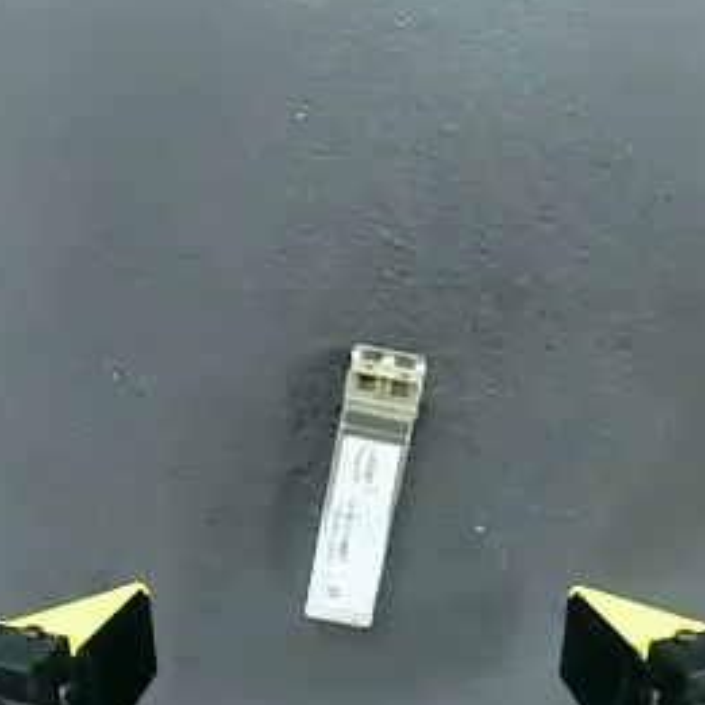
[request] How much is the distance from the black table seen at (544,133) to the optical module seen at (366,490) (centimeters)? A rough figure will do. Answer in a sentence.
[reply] From the black table seen at (544,133) to the optical module seen at (366,490) it is 8 centimeters.
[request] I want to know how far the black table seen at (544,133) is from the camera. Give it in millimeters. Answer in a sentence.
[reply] The estimated depth of the black table seen at (544,133) from the camera is 108 millimeters.
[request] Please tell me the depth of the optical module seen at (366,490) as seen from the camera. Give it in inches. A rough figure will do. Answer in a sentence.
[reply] The optical module seen at (366,490) sits 4 inches from the camera.
